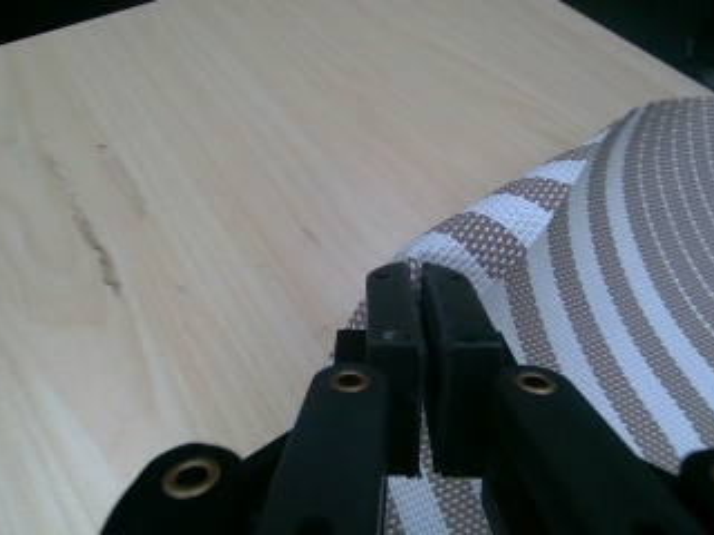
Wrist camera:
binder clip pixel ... Binder clip not visible
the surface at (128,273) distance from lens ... 0.205 metres
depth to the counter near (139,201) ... 0.225 metres
